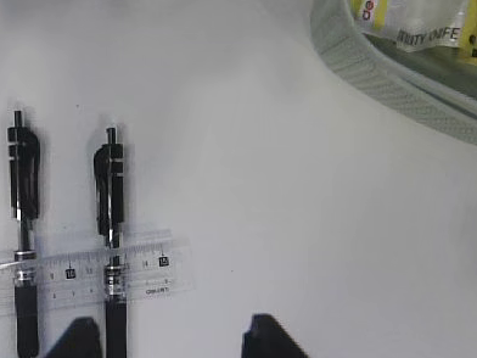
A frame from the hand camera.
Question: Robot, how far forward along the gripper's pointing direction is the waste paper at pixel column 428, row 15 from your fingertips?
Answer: 23.2 centimeters

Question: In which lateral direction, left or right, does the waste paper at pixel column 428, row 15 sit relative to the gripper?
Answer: right

